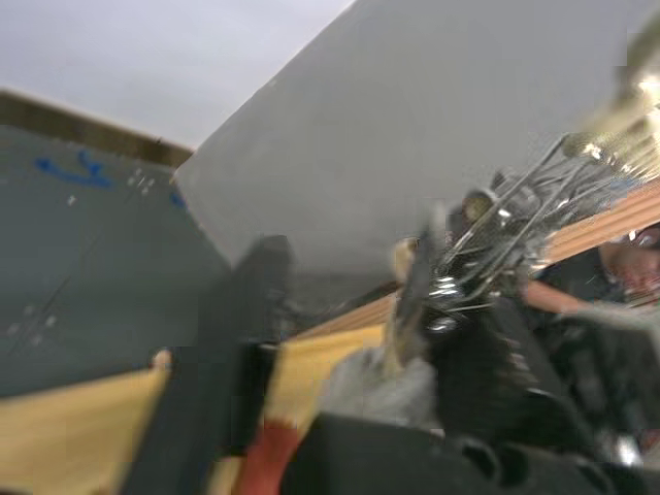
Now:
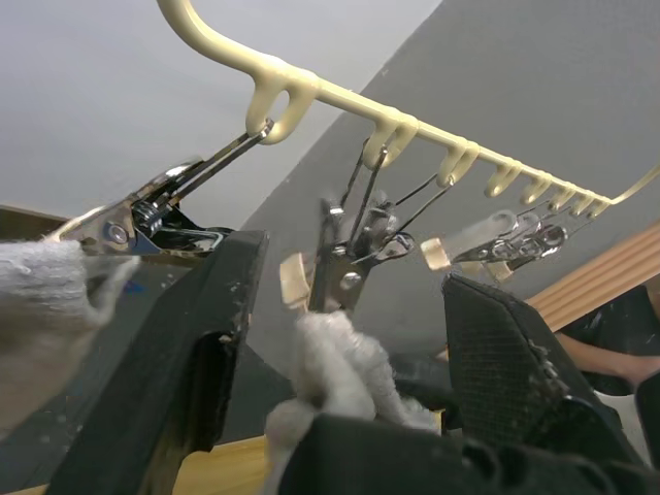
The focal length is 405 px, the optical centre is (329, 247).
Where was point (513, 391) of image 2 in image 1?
on the gripper
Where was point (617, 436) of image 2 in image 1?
on the gripper
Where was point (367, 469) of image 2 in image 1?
on the gripper
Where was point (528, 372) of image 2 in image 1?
on the gripper
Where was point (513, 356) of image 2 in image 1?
on the gripper
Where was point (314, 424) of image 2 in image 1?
on the gripper
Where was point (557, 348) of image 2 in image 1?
on the gripper
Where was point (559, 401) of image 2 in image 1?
on the gripper
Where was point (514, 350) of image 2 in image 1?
on the gripper
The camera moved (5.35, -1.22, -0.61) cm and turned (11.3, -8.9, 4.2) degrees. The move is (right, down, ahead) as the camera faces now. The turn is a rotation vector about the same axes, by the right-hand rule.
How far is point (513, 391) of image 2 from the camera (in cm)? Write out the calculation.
Same point in image 1: it moves with the camera, so can't triangulate
Depth ≈ 7.1 cm
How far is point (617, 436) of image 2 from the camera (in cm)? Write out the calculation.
Same point in image 1: it moves with the camera, so can't triangulate
Depth ≈ 6.0 cm
